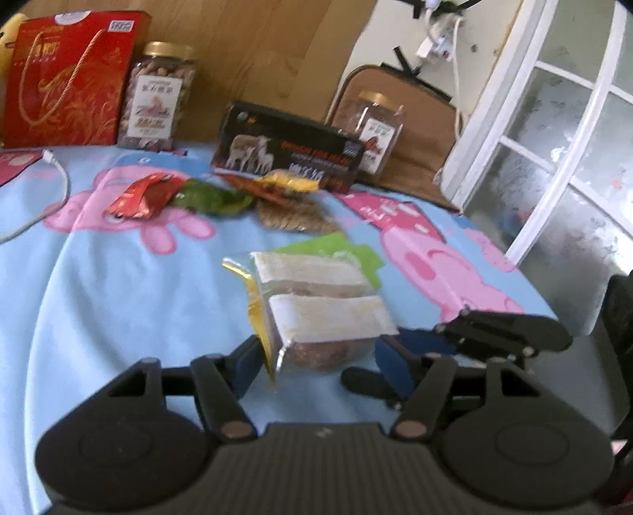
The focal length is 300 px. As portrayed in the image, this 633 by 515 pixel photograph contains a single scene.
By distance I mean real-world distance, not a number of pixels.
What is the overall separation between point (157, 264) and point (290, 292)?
0.097 m

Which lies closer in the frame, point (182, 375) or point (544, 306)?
point (182, 375)

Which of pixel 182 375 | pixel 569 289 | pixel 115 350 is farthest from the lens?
pixel 569 289

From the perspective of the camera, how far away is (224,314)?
16.8 centimetres

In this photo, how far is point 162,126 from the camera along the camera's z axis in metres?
0.318

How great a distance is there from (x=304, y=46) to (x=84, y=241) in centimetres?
49.6

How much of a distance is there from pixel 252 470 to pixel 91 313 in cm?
14.1

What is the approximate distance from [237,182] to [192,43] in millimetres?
349

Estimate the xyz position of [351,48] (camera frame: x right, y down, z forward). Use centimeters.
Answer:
(5.5, -43.9, 45.5)

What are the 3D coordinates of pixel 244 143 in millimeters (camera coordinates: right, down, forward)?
(-98, -161, 335)

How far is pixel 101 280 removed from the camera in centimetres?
14.4

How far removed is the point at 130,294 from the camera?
14.8 cm

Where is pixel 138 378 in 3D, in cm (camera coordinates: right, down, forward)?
(-5.9, 3.4, 7.6)

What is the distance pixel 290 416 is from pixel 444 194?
0.795 meters

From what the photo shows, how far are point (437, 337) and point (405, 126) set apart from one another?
58.5cm

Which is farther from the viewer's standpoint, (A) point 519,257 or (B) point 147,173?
(A) point 519,257

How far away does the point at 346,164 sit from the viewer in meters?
0.391

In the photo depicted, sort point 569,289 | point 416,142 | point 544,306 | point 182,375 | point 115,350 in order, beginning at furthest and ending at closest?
point 416,142, point 569,289, point 544,306, point 115,350, point 182,375

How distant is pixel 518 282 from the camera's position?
1.466ft

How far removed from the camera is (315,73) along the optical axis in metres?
0.473

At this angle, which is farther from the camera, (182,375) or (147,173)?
(147,173)

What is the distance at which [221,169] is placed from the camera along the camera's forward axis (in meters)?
0.341

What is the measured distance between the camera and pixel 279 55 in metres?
0.425
